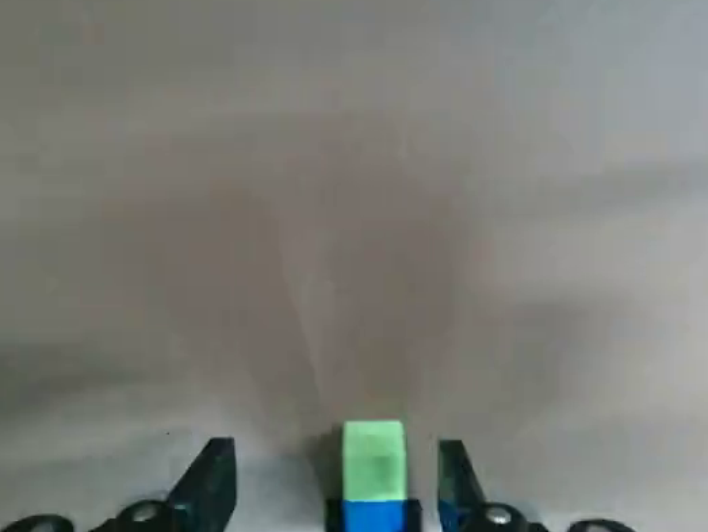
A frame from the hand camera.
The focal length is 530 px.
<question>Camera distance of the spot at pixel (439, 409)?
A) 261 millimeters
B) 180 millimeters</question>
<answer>B)</answer>
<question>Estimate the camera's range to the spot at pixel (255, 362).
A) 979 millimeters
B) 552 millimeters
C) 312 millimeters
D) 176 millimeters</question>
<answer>D)</answer>
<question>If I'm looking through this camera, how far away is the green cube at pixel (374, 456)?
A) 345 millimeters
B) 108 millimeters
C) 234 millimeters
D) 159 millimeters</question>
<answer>D)</answer>
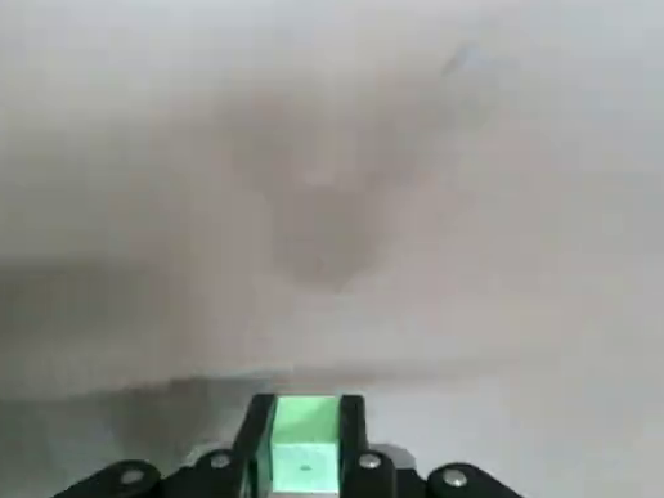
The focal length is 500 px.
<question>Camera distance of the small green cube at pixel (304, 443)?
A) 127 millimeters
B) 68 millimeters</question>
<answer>A)</answer>
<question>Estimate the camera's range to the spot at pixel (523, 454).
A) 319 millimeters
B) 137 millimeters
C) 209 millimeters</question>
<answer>C)</answer>
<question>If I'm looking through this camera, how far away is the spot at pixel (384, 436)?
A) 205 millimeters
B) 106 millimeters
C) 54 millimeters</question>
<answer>A)</answer>
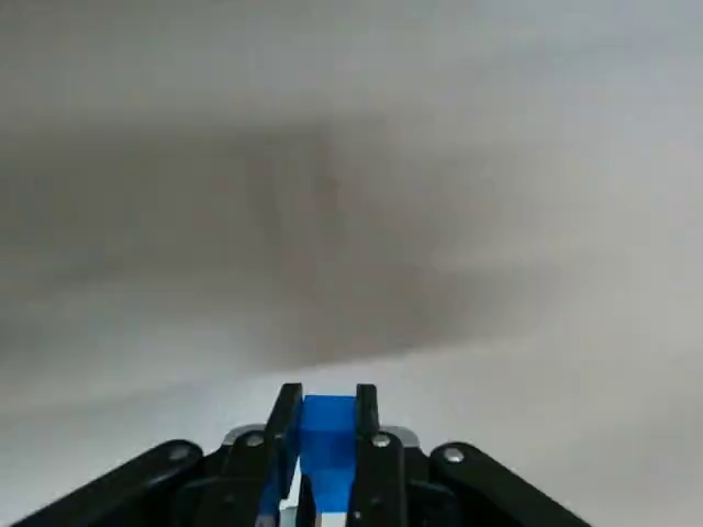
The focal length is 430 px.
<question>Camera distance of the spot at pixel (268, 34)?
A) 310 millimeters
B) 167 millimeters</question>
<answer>B)</answer>
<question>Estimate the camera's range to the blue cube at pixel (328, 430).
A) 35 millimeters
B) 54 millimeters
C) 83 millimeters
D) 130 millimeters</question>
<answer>D)</answer>
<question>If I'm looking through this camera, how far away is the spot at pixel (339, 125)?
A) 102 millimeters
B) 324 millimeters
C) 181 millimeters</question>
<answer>C)</answer>
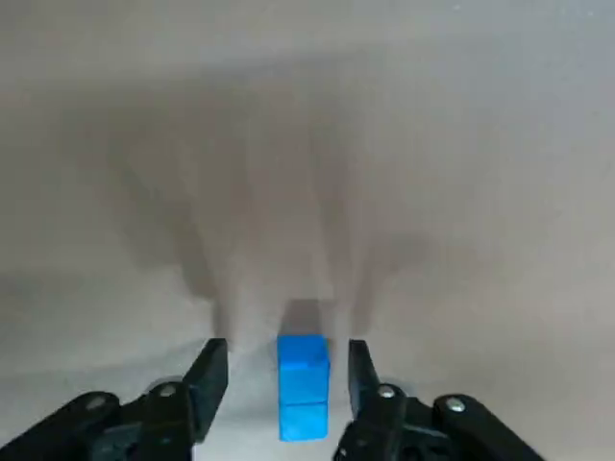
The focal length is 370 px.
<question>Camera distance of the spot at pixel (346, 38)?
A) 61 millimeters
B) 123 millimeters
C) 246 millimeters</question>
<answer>B)</answer>
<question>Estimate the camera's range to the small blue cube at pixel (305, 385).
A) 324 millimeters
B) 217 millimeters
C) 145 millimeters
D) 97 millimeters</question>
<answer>C)</answer>
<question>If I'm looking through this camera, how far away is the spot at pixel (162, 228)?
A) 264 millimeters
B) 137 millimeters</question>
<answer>B)</answer>
